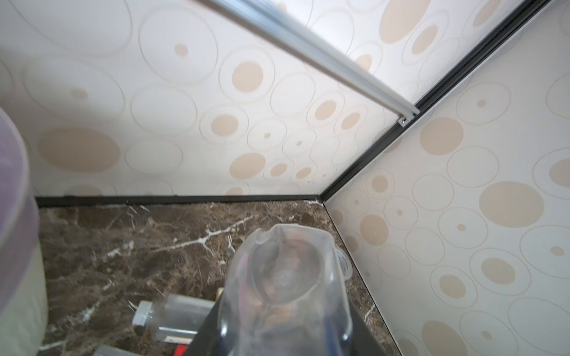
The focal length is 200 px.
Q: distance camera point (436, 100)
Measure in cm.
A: 60.6cm
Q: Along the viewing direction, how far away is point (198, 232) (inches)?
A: 19.0in
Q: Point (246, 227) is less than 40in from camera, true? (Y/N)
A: Y
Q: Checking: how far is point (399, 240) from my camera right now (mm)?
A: 683mm
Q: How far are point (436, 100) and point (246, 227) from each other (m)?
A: 0.650m
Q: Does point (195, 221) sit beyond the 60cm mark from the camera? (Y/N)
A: N
